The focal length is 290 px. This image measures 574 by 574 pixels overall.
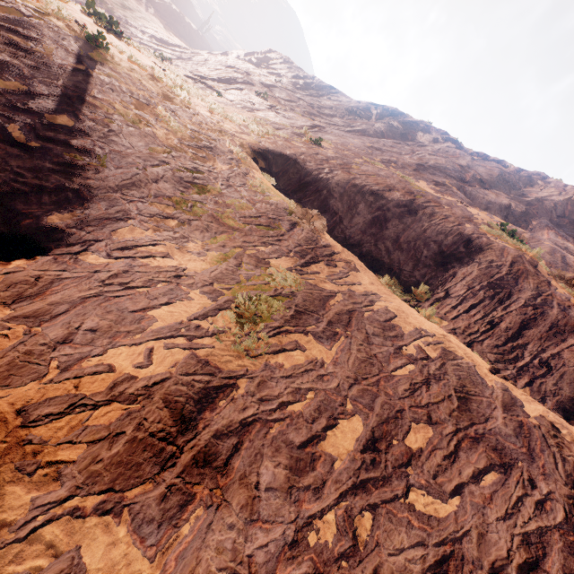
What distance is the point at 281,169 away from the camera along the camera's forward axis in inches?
459

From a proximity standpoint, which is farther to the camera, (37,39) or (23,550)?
(37,39)

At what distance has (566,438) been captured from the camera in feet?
14.6

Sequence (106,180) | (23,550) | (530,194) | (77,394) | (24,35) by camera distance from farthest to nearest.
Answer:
(530,194) → (24,35) → (106,180) → (77,394) → (23,550)

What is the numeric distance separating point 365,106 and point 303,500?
41.4m

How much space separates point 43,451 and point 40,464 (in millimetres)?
112

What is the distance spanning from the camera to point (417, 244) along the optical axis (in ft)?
35.8

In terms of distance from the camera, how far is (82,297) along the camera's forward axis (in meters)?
4.33

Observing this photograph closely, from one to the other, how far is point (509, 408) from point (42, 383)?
6.56 meters

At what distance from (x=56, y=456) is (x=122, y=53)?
11373 mm

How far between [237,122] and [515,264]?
11.5 meters

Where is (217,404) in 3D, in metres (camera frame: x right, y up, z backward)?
(-0.87, -1.47, -3.60)

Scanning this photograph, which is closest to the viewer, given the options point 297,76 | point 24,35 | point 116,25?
point 24,35

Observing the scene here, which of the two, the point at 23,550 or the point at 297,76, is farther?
the point at 297,76

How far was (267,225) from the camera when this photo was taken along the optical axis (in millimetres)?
8047

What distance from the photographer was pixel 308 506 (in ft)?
10.2

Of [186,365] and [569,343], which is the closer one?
[186,365]

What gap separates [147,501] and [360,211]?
11.0 meters

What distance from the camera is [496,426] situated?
4.40m

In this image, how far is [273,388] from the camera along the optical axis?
159 inches

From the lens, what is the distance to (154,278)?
498 cm

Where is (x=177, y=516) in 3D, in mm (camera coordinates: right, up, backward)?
(-1036, -2160, -2705)

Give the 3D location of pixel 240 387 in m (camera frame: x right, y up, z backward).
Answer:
(-0.63, -1.37, -3.89)
